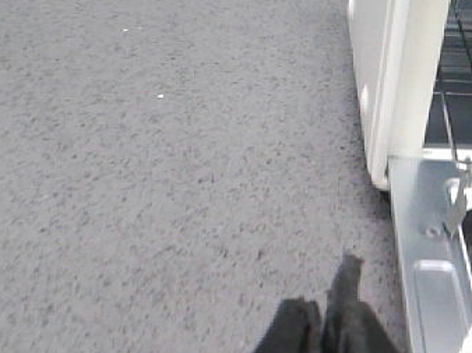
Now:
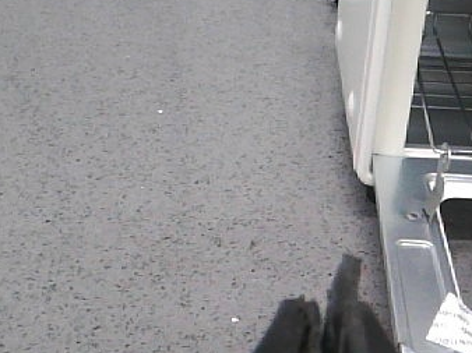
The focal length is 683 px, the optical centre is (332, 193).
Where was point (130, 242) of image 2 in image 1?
[131, 253]
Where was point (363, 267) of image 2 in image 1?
[378, 279]
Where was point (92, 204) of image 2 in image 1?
[90, 208]
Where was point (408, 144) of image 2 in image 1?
[427, 143]
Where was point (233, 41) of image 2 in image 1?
[238, 9]
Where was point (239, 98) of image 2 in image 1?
[244, 78]
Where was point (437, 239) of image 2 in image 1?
[459, 260]
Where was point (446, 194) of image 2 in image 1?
[468, 205]
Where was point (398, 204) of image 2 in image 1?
[416, 217]
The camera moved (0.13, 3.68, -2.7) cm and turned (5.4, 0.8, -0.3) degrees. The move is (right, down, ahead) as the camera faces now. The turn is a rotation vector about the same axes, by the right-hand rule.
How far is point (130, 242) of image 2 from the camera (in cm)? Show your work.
Same point in image 1: (131, 253)
Lens distortion: small
Corrected for the turn = (131, 253) rotated by (-5.4, -0.8, 0.3) degrees = (117, 318)
Disparity in y = 318 - 242 = 76 px
Pixels from centre = 318 - 193 = 125 px
Depth = (focal length × move down - pixels from centre × move ahead) / disparity = (683 × 3.68 - 125 × (-2.7)) / 76 = (2513.44 - (-337.5)) / 76 = 2850.94 / 76 = 37.5 cm
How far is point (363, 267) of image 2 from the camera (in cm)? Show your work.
Same point in image 1: (378, 279)
Lens distortion: small
Corrected for the turn = (378, 279) rotated by (-5.4, -0.8, 0.3) degrees = (368, 345)
Disparity in y = 345 - 267 = 78 px
Pixels from centre = 345 - 193 = 152 px
Depth = (focal length × move down - pixels from centre × move ahead) / disparity = (683 × 3.68 - 152 × (-2.7)) / 78 = (2513.44 - (-410.4)) / 78 = 2923.84 / 78 = 37.5 cm
